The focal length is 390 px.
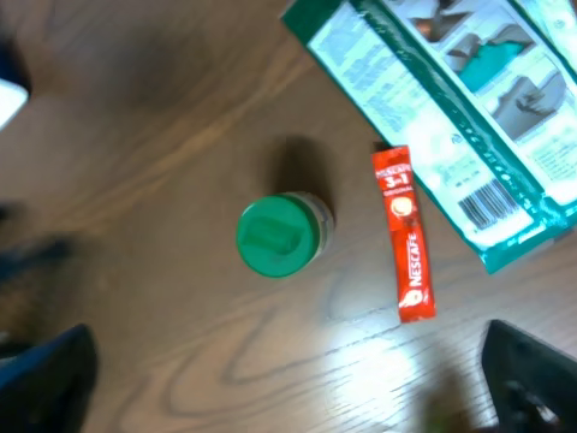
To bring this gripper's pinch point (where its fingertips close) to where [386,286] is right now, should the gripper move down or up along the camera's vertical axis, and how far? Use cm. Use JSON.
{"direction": "down", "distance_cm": 3.2}

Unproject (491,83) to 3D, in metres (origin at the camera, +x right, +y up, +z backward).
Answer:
(0.152, 0.100, -0.292)

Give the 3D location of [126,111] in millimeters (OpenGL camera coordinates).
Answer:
(-185, 121, -442)

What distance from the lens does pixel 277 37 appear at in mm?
376

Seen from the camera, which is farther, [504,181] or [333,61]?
[333,61]

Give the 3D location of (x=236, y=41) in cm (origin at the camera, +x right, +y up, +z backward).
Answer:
(-5.3, 17.7, -39.1)

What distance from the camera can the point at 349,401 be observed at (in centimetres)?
39.1

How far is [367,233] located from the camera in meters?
0.37

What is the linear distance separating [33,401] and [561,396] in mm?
94

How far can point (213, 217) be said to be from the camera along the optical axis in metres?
0.42

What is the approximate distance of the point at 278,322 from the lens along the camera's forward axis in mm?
407

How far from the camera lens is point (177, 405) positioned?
0.46 meters

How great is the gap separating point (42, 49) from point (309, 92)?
1.155 ft

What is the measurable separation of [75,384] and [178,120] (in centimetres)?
37.4

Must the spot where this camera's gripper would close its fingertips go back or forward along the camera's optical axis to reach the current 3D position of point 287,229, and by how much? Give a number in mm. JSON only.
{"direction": "forward", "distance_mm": 210}

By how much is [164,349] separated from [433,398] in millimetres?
298

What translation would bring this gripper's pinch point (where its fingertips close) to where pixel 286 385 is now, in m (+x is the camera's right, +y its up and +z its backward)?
(0.000, -0.144, -0.317)

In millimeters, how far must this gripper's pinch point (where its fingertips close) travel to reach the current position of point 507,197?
277

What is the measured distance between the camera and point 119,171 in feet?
1.49

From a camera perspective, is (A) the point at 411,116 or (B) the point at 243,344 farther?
(B) the point at 243,344

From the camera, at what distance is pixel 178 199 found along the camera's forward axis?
431 mm

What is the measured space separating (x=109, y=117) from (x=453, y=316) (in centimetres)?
42.4

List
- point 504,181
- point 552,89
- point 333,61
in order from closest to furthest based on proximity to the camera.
point 552,89, point 504,181, point 333,61

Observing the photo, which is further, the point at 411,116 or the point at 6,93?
the point at 6,93

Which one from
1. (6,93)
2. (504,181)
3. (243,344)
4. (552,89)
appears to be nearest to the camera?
(552,89)

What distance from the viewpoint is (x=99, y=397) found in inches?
19.72

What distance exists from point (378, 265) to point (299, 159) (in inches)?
4.95
